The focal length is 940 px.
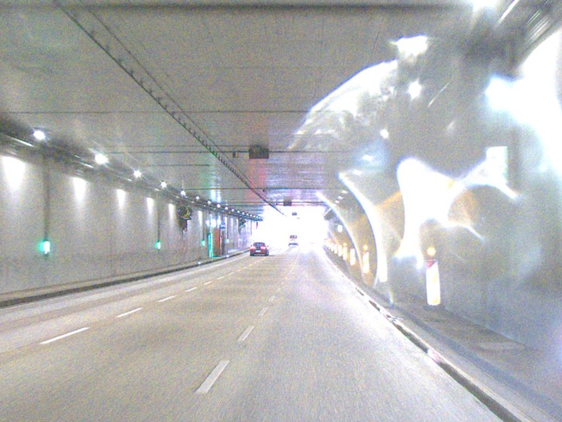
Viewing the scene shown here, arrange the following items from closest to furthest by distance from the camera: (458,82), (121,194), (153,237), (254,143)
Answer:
(458,82), (254,143), (121,194), (153,237)

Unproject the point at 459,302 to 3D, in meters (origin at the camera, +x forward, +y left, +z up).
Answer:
(20.67, -3.96, -1.93)

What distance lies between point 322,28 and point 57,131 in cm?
1591

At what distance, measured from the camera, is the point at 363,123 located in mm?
28781

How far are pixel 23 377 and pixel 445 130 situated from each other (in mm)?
13712

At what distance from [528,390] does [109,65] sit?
1227 cm

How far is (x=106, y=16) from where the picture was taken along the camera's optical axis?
15567mm

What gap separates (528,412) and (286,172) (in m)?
39.6

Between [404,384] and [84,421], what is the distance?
13.4ft

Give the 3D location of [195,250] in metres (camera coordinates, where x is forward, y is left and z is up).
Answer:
(75.71, 6.85, -3.03)

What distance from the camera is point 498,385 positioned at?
1103 centimetres

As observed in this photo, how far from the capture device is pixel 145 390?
34.8 feet

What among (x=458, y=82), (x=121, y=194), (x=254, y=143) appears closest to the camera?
(x=458, y=82)

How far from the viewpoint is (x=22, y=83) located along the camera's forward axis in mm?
21784

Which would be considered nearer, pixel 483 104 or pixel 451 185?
pixel 483 104

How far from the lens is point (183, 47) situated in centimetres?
1788

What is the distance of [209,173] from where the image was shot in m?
49.2

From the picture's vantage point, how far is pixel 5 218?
2903 cm

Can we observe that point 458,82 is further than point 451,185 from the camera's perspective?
No

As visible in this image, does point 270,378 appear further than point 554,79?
No

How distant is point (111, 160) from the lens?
1616 inches

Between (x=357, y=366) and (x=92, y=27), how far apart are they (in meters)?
7.32

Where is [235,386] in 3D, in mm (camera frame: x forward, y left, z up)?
(10889, 522, -1926)
